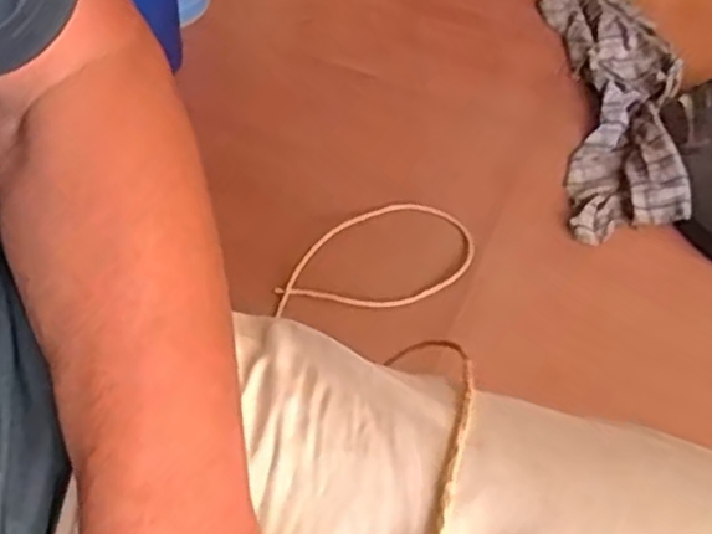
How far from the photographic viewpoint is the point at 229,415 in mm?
316

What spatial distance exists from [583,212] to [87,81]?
2.605 ft

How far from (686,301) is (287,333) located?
70.2cm

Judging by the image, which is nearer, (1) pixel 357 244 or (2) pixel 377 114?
(1) pixel 357 244

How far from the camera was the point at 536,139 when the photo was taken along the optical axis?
43.37 inches

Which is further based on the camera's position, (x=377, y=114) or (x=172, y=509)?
(x=377, y=114)

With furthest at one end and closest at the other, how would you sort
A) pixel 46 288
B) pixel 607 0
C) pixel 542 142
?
1. pixel 607 0
2. pixel 542 142
3. pixel 46 288

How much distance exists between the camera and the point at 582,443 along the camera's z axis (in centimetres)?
35.7

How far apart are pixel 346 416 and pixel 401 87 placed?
0.849 meters

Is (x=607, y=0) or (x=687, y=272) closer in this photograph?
(x=687, y=272)

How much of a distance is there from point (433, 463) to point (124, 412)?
0.124 m

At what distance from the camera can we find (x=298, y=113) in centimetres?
118.2

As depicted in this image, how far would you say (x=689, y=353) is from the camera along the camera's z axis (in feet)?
3.224

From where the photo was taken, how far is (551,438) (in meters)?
0.360

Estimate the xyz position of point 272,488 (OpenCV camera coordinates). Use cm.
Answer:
(-3.4, 9.0, 36.1)

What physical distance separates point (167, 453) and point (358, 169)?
2.691 feet

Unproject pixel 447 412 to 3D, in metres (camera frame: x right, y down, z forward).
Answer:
(0.037, 0.060, 0.369)

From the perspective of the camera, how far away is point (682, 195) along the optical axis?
40.25 inches

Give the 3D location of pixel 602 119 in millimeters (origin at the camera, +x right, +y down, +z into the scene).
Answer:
(310, -187, 1112)

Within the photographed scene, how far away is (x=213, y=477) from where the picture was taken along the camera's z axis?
0.993 feet

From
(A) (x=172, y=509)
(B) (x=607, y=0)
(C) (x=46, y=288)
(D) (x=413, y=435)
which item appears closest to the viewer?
(A) (x=172, y=509)

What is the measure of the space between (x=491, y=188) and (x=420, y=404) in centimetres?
73.1

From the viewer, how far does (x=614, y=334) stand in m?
1.000
